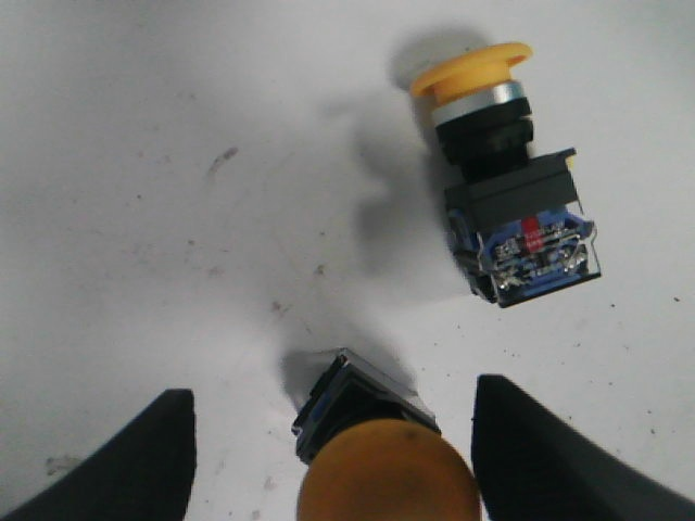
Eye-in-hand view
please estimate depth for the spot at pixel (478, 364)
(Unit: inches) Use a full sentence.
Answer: From the viewpoint of this photo, the spot at pixel (478, 364) is 7.7 inches away.
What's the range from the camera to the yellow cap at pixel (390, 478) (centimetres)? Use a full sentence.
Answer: Along the camera's viewing axis, the yellow cap at pixel (390, 478) is 11.0 centimetres out.
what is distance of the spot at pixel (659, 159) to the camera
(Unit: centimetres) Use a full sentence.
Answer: The estimated depth of the spot at pixel (659, 159) from the camera is 19.7 centimetres.
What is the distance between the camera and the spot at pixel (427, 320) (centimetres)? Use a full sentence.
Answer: The spot at pixel (427, 320) lies at roughly 19.4 centimetres from the camera.
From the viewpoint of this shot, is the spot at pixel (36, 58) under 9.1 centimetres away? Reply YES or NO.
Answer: NO.
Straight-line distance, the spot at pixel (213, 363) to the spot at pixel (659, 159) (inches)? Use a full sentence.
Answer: Going straight from the spot at pixel (213, 363) to the spot at pixel (659, 159) covers 7.0 inches.
